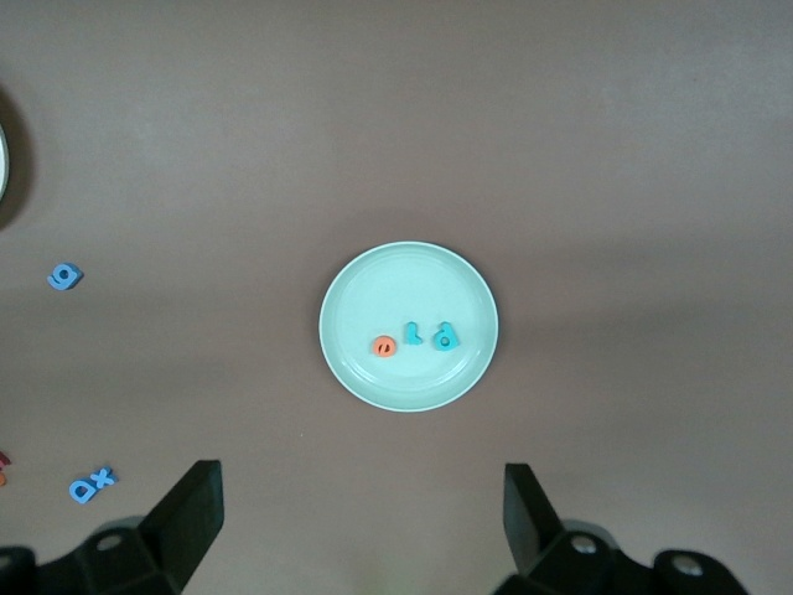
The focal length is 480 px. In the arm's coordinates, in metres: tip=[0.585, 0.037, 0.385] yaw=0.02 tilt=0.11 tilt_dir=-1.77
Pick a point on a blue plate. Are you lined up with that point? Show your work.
Blue plate: pixel (416, 294)
Going straight down, the gripper lands at: (394, 275)
Gap right in the picture ≈ 0.025 m
Gap up in the picture ≈ -0.022 m
Picture right, in the arm's axes = (cos(yaw), sin(yaw)) = (cos(0.02), sin(0.02)) = (1.000, 0.020)
Picture up, in the arm's axes = (-sin(yaw), cos(yaw)) = (-0.020, 1.000)
Move = gap right * picture right + gap up * picture up = 0.025 * (1.000, 0.020) + (-0.022) * (-0.020, 1.000) = (0.025, -0.021) m
Target = tip + move = (0.585, 0.037) + (0.025, -0.021) = (0.610, 0.016) m
Length of the move = sqrt(0.025^2 + (-0.021)^2) = 0.033 m
Lined up (within 0.02 m)? 0.033 >= 0.02, so no
